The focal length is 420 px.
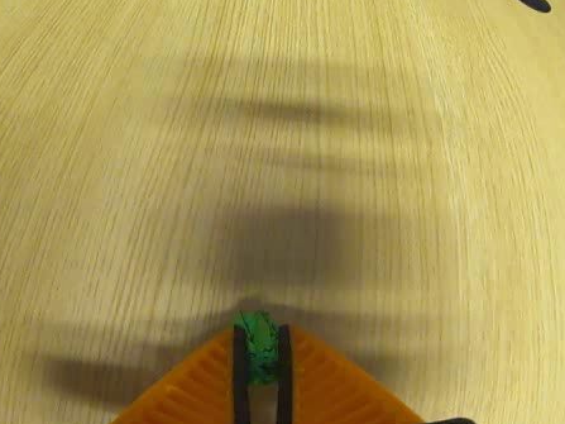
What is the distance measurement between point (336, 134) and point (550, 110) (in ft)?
0.492

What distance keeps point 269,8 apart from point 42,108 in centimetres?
14.8

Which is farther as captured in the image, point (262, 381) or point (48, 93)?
point (48, 93)

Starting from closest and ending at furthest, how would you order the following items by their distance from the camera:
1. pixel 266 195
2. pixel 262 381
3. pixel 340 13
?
pixel 262 381 → pixel 266 195 → pixel 340 13

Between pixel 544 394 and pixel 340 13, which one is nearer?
pixel 544 394

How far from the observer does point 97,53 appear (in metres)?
0.190

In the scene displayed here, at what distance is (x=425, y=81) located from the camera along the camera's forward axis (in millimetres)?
203

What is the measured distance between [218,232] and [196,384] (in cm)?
7.1

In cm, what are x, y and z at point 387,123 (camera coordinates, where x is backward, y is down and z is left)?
(-18.9, -4.8, -5.2)

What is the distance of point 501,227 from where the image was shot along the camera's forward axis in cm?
17.4

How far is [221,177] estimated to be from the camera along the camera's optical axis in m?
0.169

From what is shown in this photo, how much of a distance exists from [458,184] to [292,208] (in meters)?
0.082

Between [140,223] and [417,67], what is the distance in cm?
17.4

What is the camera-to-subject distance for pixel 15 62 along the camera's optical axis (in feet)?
0.602

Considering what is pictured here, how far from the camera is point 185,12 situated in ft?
0.681

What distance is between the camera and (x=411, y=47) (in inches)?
8.42

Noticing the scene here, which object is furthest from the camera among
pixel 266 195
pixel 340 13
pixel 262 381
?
pixel 340 13

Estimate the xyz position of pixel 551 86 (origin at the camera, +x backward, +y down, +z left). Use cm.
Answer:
(-21.8, -8.7, -18.5)

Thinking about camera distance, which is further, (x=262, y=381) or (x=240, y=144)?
(x=240, y=144)

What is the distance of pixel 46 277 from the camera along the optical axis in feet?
0.472

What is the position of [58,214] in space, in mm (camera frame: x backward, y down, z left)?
(-155, 4, 95)

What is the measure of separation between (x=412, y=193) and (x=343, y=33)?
0.377 ft

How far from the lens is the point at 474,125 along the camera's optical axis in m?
0.195
